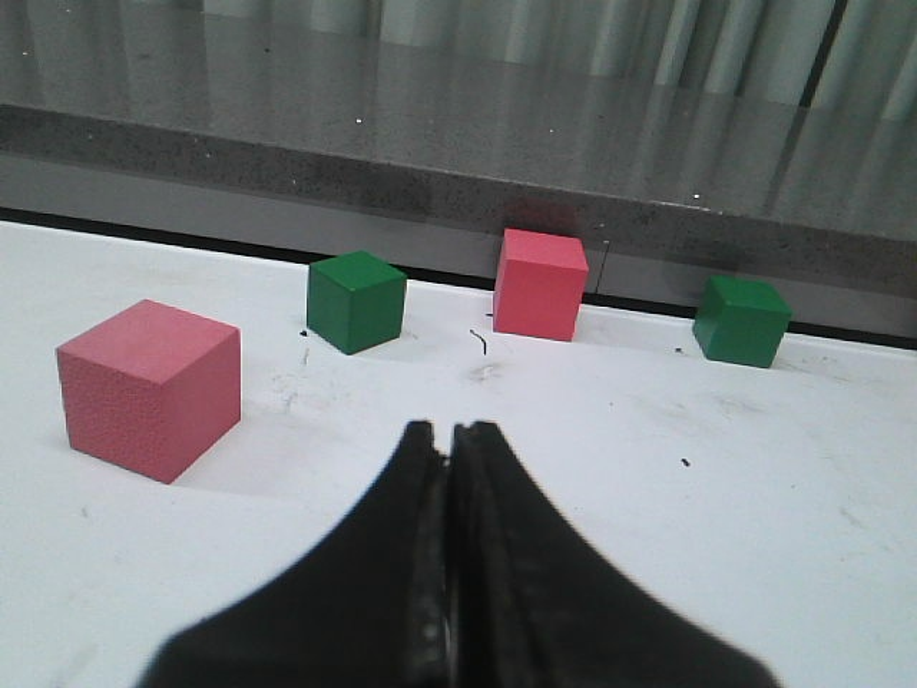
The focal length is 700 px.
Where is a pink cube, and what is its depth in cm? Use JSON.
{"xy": [542, 281], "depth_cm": 50.2}
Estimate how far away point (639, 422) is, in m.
0.446
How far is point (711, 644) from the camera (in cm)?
6.1
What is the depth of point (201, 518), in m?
0.328
